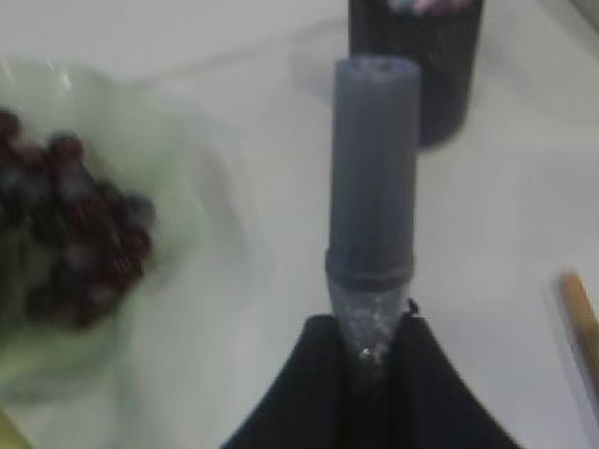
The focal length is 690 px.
**From where this photo was taken, how far away is the gray glue stick @ (374, 172)?**
~0.099 m

**How far away from the viewer does the spot at pixel (68, 306) sit?**
~0.363 m

**Quick one: depth of the spot at pixel (30, 43)?**
~0.516 m

**Depth estimate for the spot at pixel (136, 169), please.**
~0.396 m

**What depth would a depth sensor at the camera report for the spot at pixel (417, 445)?**
~0.081 m

**What depth would a depth sensor at the camera report for the spot at pixel (268, 415)?**
~0.089 m

